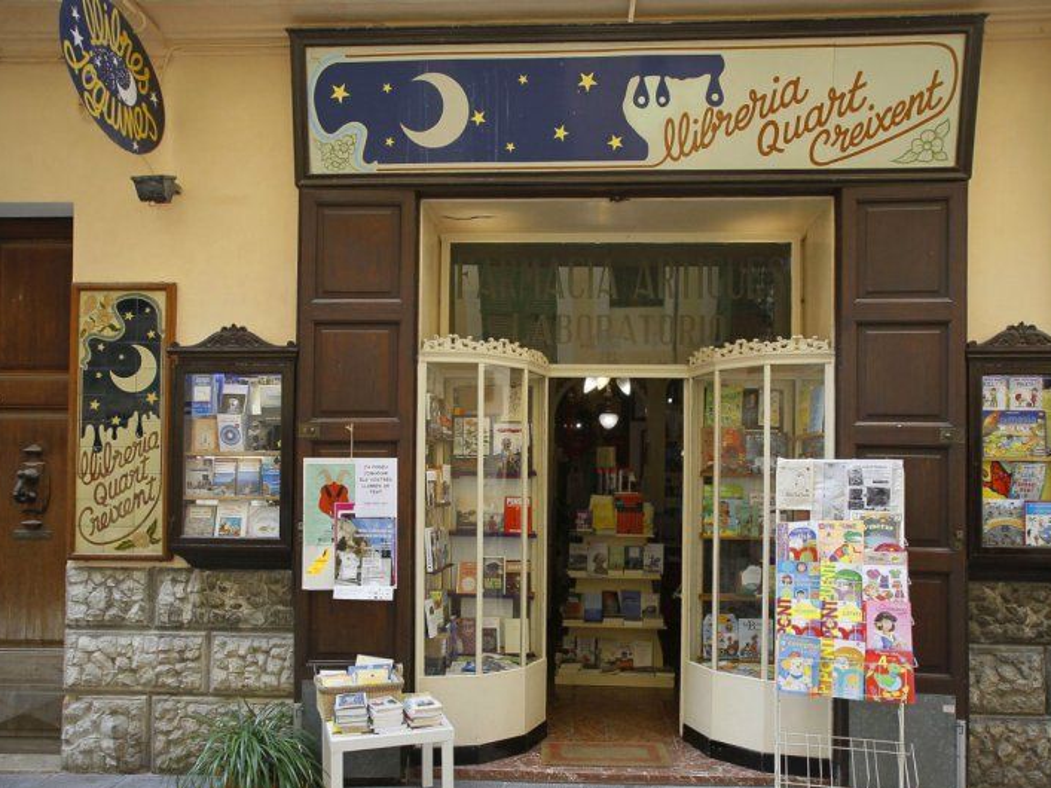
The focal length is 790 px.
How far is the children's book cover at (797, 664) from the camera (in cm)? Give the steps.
Endpoints: (797, 635), (797, 693)
Physical size ≈ 33.9 cm
Size in pixels = 693 - 635 = 58 px
Distance = focal length · physical size / size in pixels = 790 · 33.9 / 58 = 461.7 cm
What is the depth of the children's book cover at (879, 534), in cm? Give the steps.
Endpoints: (857, 516), (901, 516)
Physical size ≈ 26.2 cm
Size in pixels = 901 - 857 = 44 px
Distance = focal length · physical size / size in pixels = 790 · 26.2 / 44 = 470.4 cm
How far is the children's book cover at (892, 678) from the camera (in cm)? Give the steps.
Endpoints: (888, 653), (888, 703)
Physical size ≈ 28.5 cm
Size in pixels = 703 - 653 = 50 px
Distance = focal length · physical size / size in pixels = 790 · 28.5 / 50 = 450.3 cm
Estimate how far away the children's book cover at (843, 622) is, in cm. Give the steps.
Endpoints: (821, 622), (865, 622)
Physical size ≈ 25.5 cm
Size in pixels = 865 - 821 = 44 px
Distance = focal length · physical size / size in pixels = 790 · 25.5 / 44 = 457.8 cm
